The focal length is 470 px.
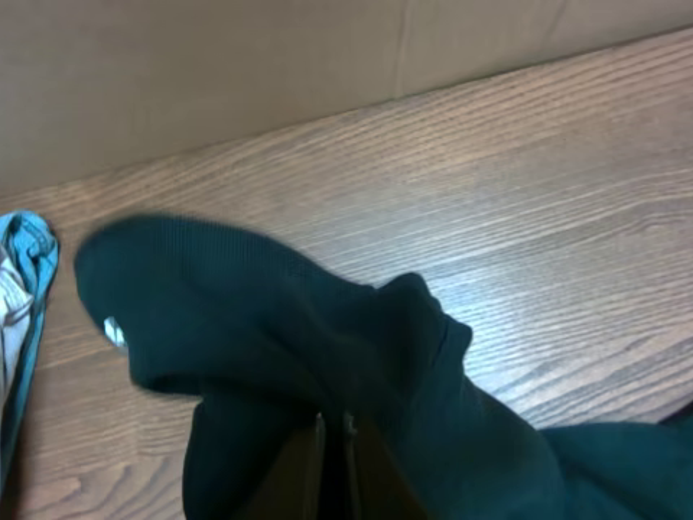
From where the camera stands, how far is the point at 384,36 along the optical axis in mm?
346

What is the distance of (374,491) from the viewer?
0.198 ft

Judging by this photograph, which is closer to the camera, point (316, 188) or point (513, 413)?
point (513, 413)

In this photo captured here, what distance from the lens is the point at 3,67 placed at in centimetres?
27.5

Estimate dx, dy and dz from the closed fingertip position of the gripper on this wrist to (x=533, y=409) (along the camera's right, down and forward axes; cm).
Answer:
(14.1, 7.7, 25.3)

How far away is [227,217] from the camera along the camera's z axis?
40.8 cm

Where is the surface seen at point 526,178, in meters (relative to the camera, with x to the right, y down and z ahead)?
(0.154, -0.070, 0.404)

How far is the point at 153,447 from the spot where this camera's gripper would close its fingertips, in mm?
314

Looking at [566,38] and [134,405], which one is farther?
[566,38]

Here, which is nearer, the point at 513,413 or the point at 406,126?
the point at 513,413

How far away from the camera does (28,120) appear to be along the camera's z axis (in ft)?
1.07

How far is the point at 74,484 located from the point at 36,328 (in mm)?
128

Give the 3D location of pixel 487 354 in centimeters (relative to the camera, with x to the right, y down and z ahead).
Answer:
(10.8, 7.3, 36.2)

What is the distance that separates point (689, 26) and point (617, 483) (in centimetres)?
41.5

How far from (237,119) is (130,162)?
0.11m

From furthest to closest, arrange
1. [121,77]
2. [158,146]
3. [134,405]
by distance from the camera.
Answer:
[158,146] > [134,405] > [121,77]

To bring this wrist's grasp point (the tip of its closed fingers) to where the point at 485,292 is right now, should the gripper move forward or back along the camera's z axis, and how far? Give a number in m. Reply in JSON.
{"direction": "forward", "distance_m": 0.281}

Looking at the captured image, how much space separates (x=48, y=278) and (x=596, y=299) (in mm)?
449

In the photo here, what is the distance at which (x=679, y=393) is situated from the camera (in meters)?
0.35

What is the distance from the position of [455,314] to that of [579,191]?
5.99 inches

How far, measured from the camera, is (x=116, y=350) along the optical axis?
14.82 inches

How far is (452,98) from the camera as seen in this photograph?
43.2 cm

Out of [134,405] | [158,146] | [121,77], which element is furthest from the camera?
[158,146]

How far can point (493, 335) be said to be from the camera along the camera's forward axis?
1.200ft

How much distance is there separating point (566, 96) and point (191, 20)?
32.8 cm

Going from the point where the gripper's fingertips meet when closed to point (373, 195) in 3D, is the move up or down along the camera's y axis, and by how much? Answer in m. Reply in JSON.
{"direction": "up", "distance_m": 0.089}

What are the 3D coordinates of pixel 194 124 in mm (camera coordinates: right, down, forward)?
(-127, -112, 388)
